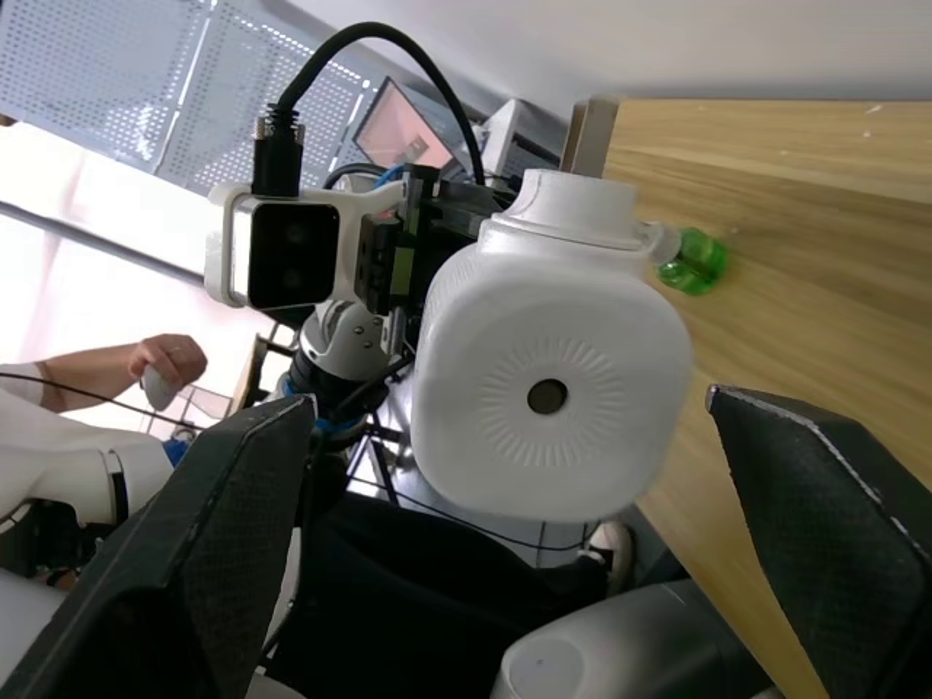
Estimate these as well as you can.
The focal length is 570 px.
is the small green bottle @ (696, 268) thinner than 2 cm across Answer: no
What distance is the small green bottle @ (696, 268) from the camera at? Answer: Estimated at 15.9 in.
